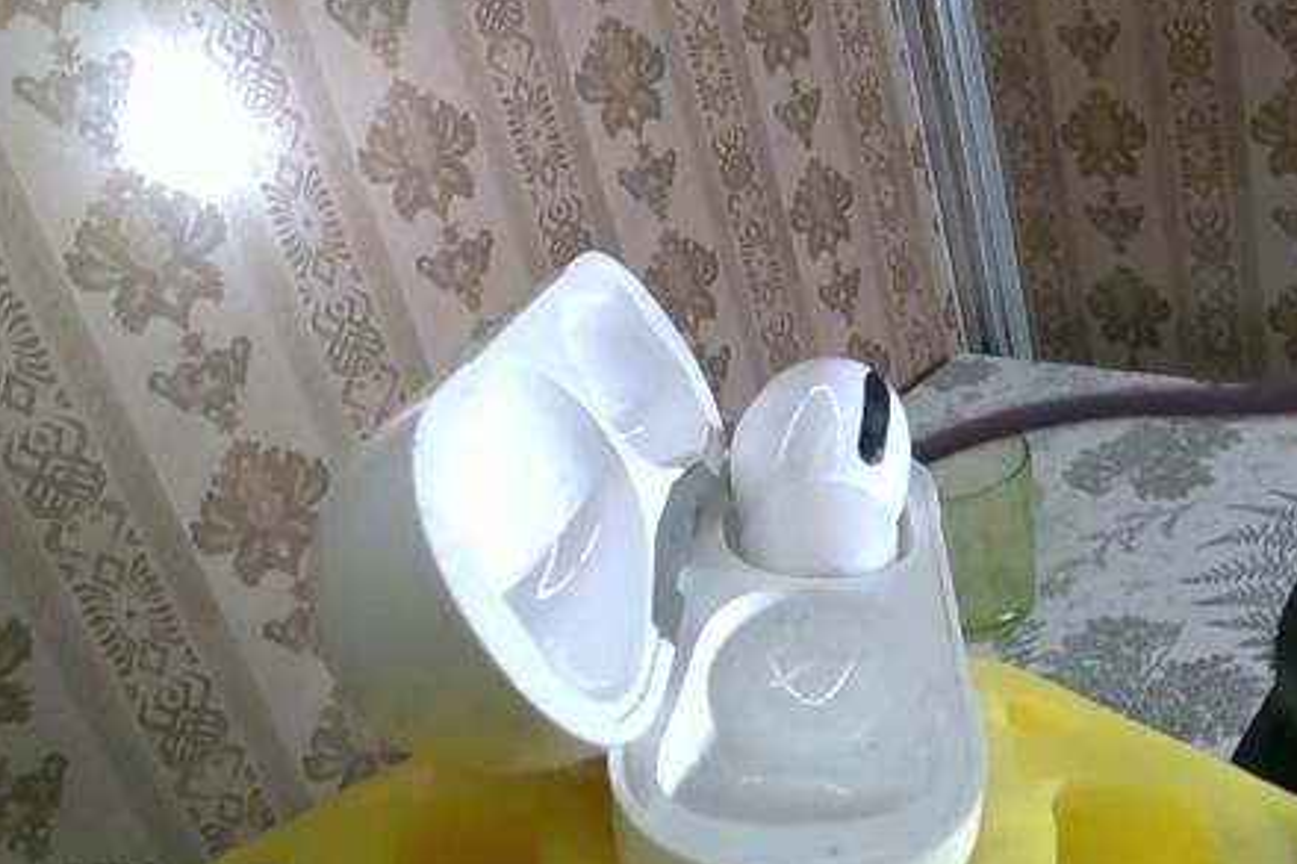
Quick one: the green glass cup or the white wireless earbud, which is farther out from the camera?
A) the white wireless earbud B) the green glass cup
B) the green glass cup
